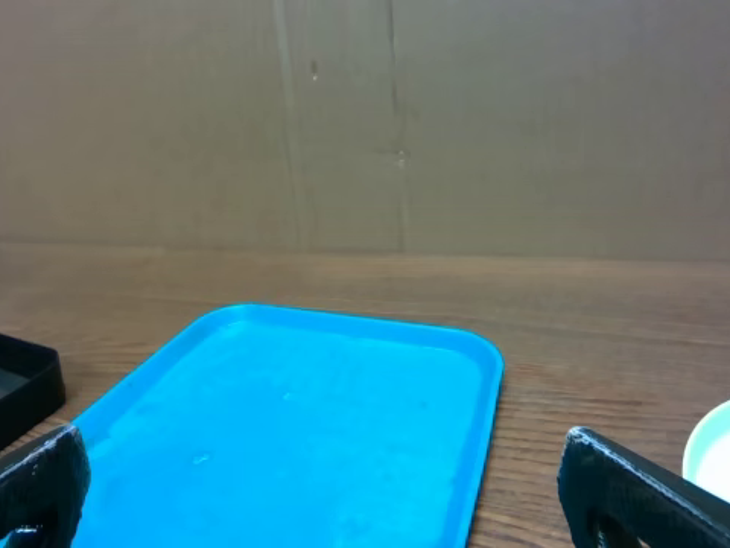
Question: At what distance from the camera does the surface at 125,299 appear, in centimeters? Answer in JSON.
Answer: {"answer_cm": 60.1}

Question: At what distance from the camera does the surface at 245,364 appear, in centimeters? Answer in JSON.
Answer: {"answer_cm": 44.3}

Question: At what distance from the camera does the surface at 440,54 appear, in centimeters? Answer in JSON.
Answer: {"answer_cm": 54.9}

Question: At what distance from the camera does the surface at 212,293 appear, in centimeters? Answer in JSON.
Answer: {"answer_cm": 59.7}

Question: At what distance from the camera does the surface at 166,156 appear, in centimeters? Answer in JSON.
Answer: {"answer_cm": 70.4}

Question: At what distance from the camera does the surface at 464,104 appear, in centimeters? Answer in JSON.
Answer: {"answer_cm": 56.3}

